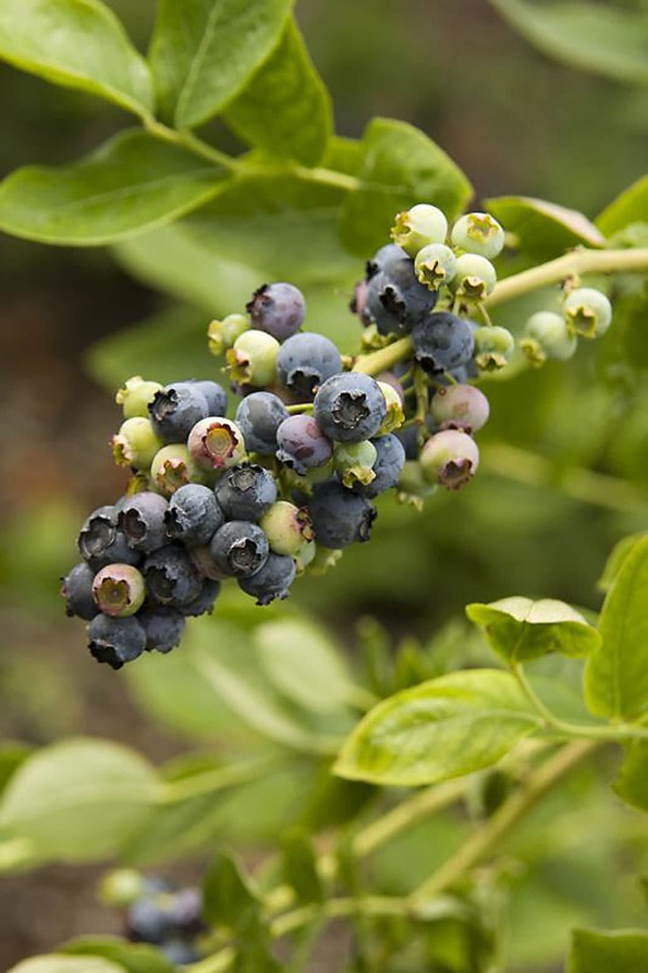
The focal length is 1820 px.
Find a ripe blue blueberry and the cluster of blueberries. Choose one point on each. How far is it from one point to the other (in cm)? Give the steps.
Ripe blue blueberry: pixel (349, 408), depth ≈ 34.8 cm
Cluster of blueberries: pixel (299, 437), depth ≈ 35.2 cm
Offset in the image plane ≈ 1.1 cm
Depth offset = 35.2 − 34.8 = 0.4 cm
Total distance = √(offset in the image plane² + depth offset²) = √(1.1² + 0.4²) = 1.2 cm
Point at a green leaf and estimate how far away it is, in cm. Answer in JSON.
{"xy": [439, 730], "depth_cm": 40.8}
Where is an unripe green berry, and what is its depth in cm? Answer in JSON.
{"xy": [450, 458], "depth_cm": 37.1}
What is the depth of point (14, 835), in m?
0.542
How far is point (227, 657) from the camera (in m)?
0.611
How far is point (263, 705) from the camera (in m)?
0.599
